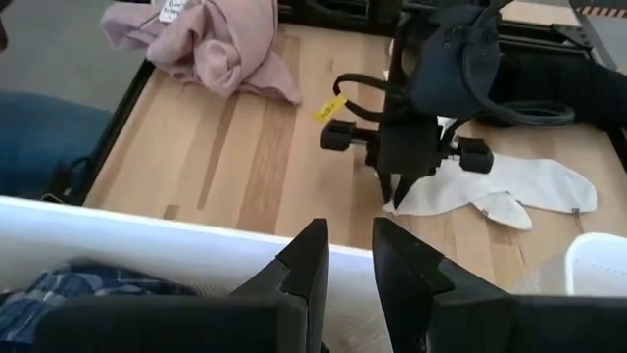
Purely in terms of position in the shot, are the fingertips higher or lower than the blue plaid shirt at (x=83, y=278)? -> higher
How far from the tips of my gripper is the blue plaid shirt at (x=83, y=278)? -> ~16.0 centimetres
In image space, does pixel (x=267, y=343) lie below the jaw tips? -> yes
